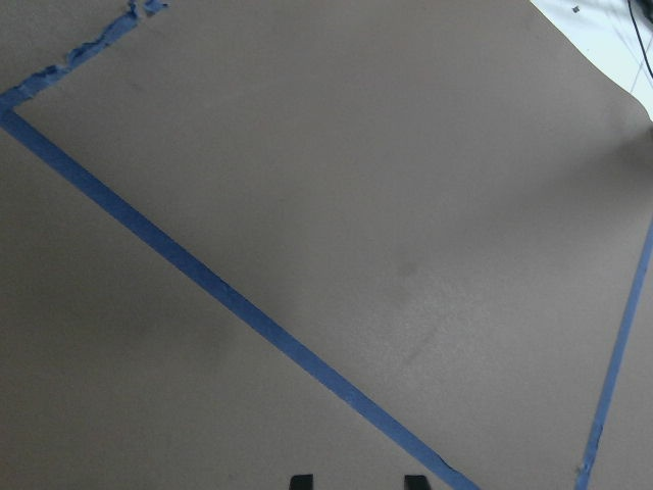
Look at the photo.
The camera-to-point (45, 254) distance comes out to 22.1 centimetres.
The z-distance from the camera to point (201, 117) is 27.3 centimetres.
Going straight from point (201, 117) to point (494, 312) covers 22.2 centimetres.
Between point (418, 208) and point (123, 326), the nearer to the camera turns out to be point (123, 326).
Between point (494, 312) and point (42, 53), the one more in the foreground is point (42, 53).
